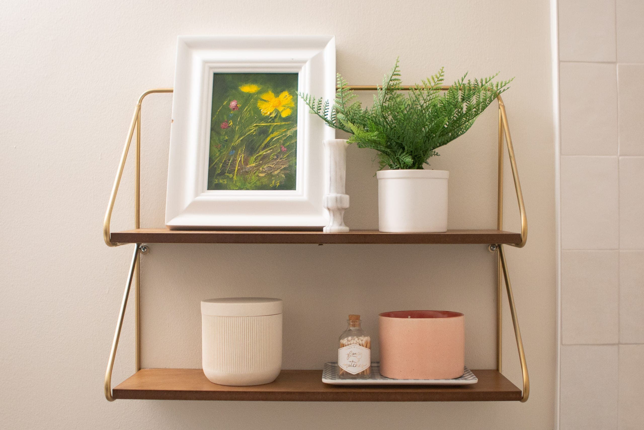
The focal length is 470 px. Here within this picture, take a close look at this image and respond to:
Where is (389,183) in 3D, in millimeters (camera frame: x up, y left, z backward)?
(50, -107, -740)

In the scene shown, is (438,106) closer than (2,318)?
Yes

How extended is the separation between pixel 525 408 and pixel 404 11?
0.75 meters

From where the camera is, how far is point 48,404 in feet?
2.82

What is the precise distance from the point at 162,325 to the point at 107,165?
1.03 ft

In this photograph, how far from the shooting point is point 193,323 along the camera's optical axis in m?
0.85

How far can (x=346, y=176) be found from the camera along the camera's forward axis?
818mm

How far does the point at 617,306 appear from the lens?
0.81 meters

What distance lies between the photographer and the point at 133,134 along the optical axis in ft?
2.87

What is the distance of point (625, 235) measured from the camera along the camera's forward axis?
32.2 inches

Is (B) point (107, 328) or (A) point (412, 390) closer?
(A) point (412, 390)

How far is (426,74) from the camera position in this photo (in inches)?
33.6

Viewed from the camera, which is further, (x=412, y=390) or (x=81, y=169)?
(x=81, y=169)

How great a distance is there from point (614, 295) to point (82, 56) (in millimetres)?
1059

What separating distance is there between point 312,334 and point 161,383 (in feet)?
0.87

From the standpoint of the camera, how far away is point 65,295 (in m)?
0.86

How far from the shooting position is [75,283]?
2.83 feet

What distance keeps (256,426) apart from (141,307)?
303 millimetres

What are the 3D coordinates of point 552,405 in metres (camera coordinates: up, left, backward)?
(-0.34, -0.41, -0.83)

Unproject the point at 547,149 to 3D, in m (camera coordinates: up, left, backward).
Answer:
(0.12, -0.41, -0.85)

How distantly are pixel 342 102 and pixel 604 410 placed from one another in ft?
2.29
